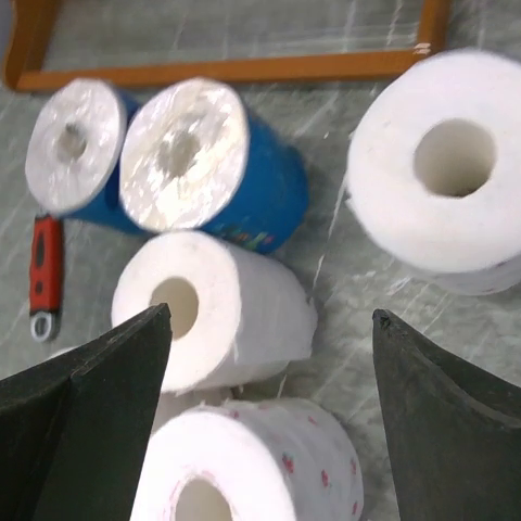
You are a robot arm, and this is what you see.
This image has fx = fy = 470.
[request] With y measured upward from the image's bottom edge, which of the white paper roll seen at (248, 461) or the plain white roll seen at (241, 306) comes first when sorting by y descending?
[reply] the plain white roll
[request] Using the usual image convention with the origin at the top-left corner, which has a smaller row index: the white paper roll seen at (248, 461) or the plain white roll seen at (241, 306)?
[reply] the plain white roll
